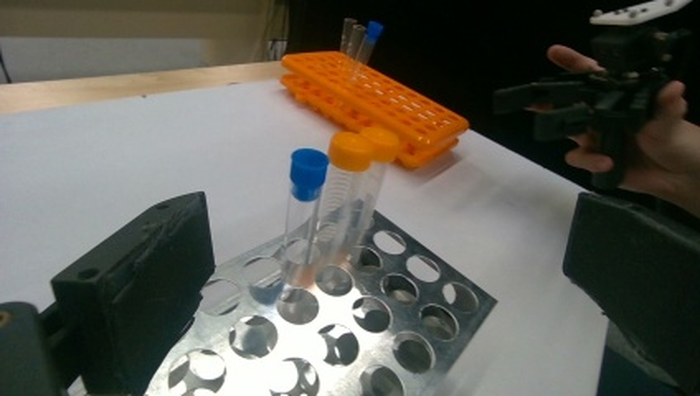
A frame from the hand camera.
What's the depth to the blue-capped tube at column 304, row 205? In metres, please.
0.161 metres or so.
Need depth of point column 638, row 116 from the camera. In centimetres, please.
Point column 638, row 116 sits about 26.9 centimetres away.
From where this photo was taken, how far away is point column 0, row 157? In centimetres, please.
The depth is 27.5 centimetres.
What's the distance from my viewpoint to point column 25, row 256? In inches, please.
Close to 8.6 inches.
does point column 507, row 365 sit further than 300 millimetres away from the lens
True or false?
false
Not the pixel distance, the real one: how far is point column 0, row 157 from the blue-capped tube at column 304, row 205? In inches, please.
They're about 10.9 inches apart.
